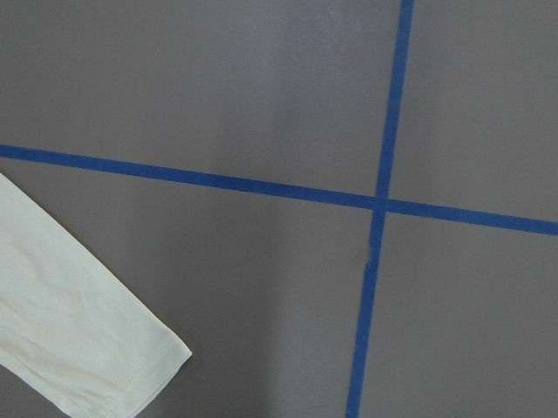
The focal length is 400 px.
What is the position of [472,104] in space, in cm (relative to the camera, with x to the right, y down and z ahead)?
(14.6, -7.8, 30.5)

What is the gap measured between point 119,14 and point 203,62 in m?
0.078

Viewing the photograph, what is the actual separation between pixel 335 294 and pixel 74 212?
0.700 feet

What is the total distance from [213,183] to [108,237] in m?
0.093

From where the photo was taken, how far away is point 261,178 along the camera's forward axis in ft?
1.021

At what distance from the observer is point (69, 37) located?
32.0 cm

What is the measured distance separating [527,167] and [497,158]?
0.023 meters

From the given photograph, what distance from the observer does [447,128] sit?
0.306 meters

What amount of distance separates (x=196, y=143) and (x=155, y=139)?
0.107 ft

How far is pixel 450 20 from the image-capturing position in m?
0.307

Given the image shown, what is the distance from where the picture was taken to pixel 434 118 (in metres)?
0.306

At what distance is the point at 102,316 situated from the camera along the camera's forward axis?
0.313 meters

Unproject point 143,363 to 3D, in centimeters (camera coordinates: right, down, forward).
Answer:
(-10.5, 12.0, 31.1)

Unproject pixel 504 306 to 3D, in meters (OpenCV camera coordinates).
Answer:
(0.168, 0.074, 0.302)

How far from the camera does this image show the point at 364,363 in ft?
1.003

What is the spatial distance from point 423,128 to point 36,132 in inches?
11.93

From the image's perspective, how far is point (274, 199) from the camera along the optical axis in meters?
0.310

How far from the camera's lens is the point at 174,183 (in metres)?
0.314
